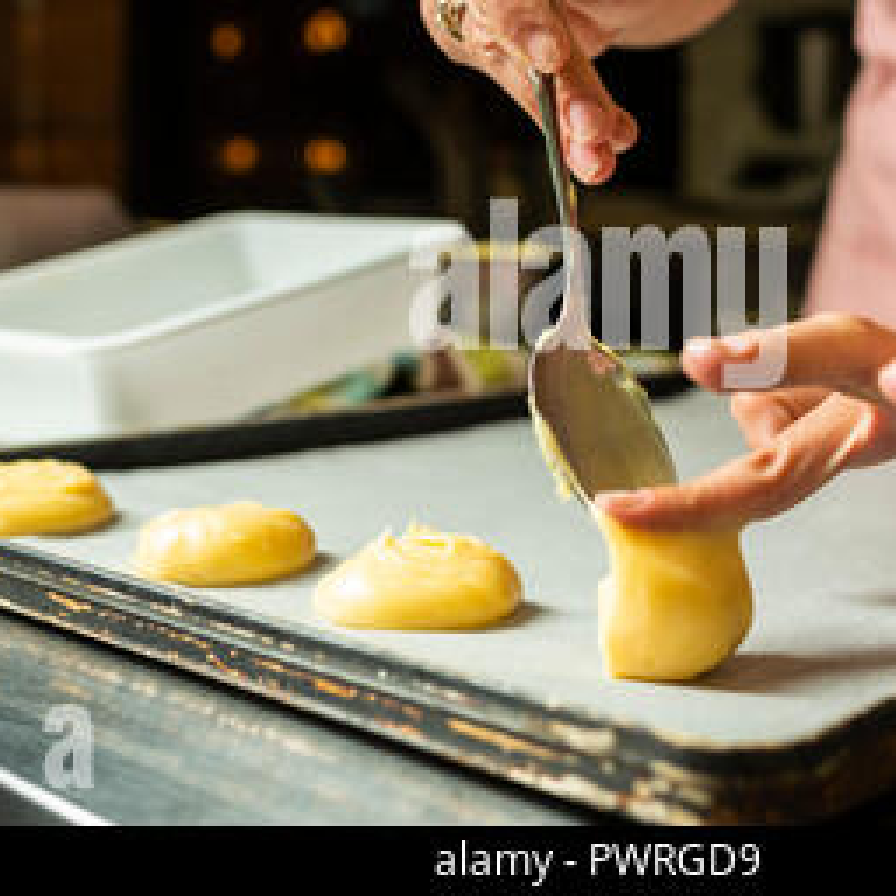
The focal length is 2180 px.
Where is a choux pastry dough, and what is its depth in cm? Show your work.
Pixel: (421, 582)
Endpoints: (316, 589), (516, 579)
Size in pixels = sqrt((516 - 316)^2 + (589 - 579)^2) = 200 px
Real size ≈ 5.5 cm
Distance = focal length * real size / size in pixels = 2180 * 5.5 / 200 = 60.0 cm
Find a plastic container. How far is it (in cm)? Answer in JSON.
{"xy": [159, 327], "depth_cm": 82.1}
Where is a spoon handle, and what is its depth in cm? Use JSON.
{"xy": [544, 82], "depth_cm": 61.1}
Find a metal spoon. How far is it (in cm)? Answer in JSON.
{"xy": [568, 351], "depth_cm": 63.6}
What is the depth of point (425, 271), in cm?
91.2
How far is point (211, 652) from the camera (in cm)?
54.8
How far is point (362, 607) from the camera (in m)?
0.593
